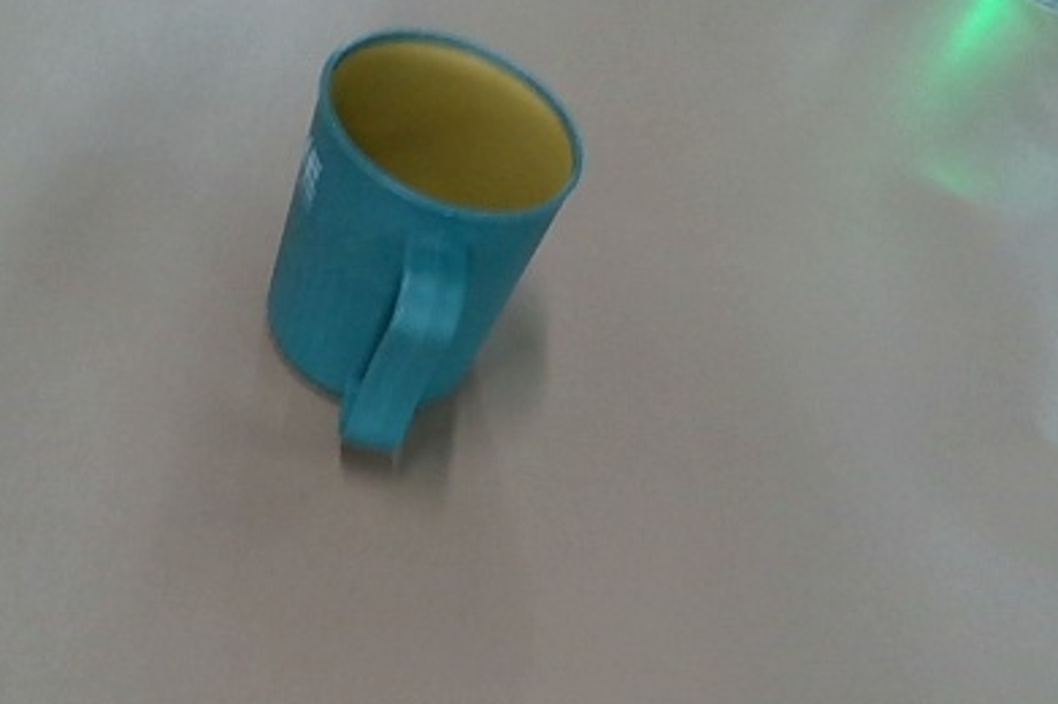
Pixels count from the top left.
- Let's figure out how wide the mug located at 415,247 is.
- 7.2 cm, roughly.
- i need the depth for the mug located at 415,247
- About 28.7 cm.
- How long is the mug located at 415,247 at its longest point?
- About 11.9 cm.
